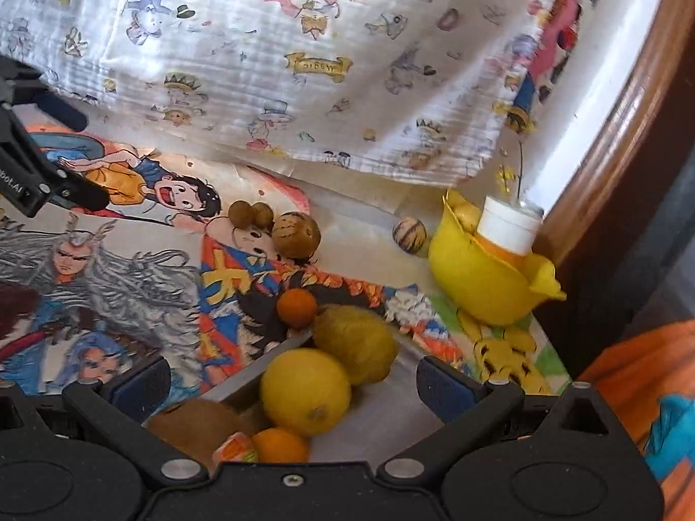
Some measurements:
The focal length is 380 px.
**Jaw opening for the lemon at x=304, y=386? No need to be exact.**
56 mm wide.

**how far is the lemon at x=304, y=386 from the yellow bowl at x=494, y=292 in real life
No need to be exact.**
It's about 310 mm.

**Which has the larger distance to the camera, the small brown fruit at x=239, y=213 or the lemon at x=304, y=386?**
The small brown fruit, it's more distant.

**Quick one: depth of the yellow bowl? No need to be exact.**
About 411 mm.

